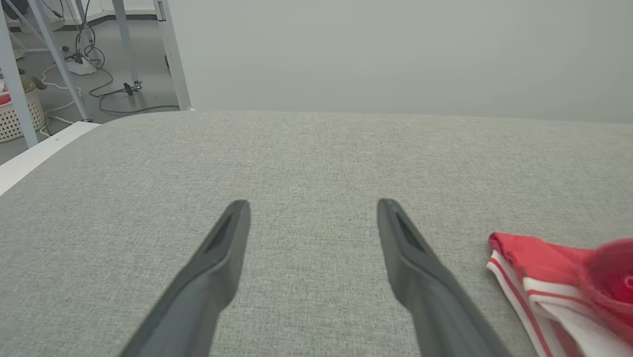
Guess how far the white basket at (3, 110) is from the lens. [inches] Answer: 41.8 in
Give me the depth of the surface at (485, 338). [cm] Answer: 6.1 cm
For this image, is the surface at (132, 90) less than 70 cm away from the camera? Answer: no
